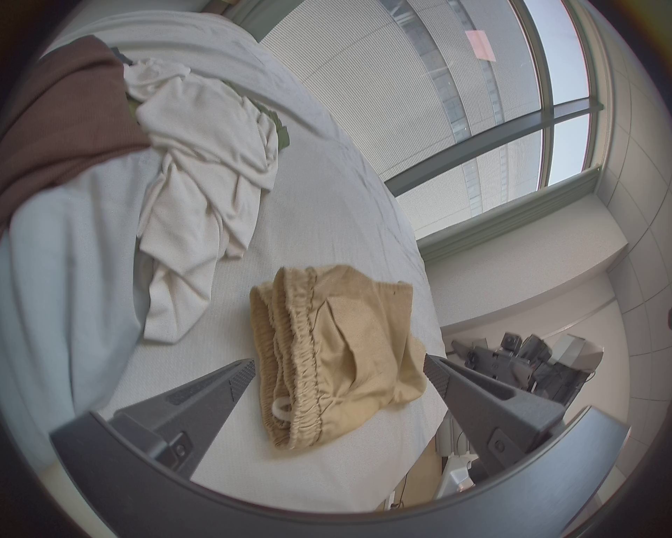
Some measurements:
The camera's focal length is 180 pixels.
Q1. Please report the distance between the lens and the surface at (393, 232).
A1. 78.4cm

Q2. Please report the distance between the lens and the surface at (281, 308).
A2. 13.7cm

Q3. What's the camera's distance to the surface at (375, 117)?
A3. 95.3cm

Q4. I'd like to know the distance between the surface at (375, 117) and the surface at (393, 232).
A4. 83.9cm

Q5. how far between the surface at (422, 289) and the surface at (281, 308)
A5. 91.6cm

